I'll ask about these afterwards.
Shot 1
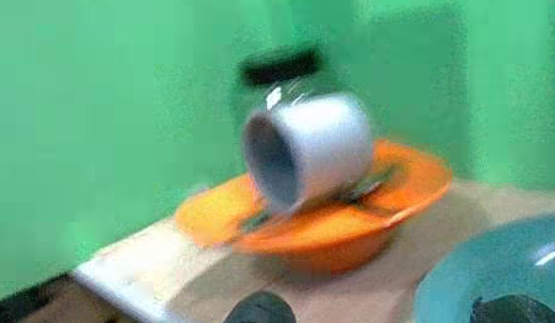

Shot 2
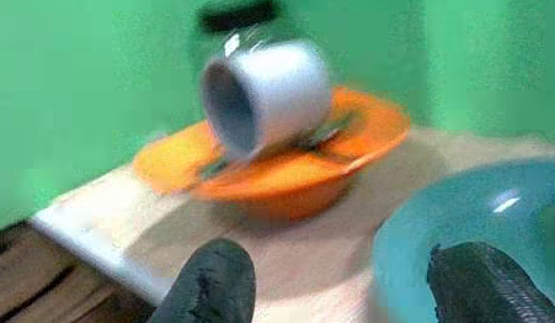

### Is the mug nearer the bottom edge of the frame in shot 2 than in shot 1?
No.

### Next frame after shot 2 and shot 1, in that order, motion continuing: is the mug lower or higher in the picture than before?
Lower.

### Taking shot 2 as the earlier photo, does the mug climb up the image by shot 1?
No.

